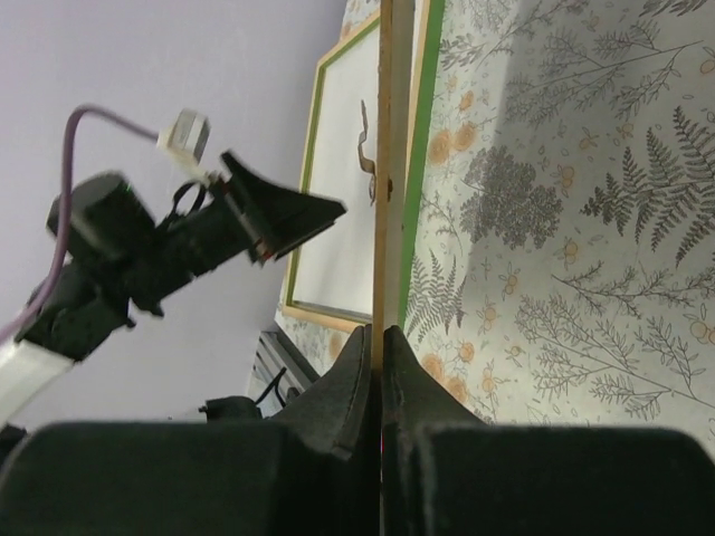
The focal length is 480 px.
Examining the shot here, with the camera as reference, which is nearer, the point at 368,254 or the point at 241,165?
the point at 241,165

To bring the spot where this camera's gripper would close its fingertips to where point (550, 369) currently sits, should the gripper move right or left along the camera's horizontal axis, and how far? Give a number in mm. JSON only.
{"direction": "right", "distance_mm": 138}

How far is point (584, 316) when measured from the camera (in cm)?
33.2

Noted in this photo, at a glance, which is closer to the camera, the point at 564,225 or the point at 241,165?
the point at 564,225

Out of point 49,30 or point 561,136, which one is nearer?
point 561,136

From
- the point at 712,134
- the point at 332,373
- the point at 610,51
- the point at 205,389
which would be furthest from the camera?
the point at 205,389

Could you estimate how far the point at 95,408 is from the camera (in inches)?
33.50

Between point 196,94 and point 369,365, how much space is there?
0.80 metres

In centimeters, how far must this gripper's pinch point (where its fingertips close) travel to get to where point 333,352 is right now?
52.9

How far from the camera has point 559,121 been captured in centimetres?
37.7

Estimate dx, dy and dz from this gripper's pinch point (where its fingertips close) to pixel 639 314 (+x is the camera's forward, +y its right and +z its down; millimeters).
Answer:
(149, 174, 9)

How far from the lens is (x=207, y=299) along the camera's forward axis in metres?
0.89

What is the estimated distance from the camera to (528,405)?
365 millimetres

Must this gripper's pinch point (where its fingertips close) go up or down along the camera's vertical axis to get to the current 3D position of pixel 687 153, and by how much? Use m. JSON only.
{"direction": "up", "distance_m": 0.090}

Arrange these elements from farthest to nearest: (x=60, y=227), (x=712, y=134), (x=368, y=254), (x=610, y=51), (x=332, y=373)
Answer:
(x=368, y=254) > (x=60, y=227) > (x=610, y=51) > (x=712, y=134) > (x=332, y=373)

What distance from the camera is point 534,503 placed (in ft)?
0.10

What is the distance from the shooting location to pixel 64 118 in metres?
0.73

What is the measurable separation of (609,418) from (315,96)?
0.69 m

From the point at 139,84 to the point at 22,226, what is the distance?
0.905ft

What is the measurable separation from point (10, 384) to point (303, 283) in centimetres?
42.6

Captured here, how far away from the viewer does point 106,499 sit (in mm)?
31

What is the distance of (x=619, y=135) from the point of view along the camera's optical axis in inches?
12.92

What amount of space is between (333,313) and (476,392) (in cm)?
30.2

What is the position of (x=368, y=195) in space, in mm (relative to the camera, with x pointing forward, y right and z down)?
(641, 15, -95)

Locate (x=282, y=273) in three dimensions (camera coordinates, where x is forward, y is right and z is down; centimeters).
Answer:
(94.2, -14.4, 1.0)

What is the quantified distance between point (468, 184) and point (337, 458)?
44.5 centimetres

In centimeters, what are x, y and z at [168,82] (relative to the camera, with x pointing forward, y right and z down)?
(77.5, -29.7, -29.3)
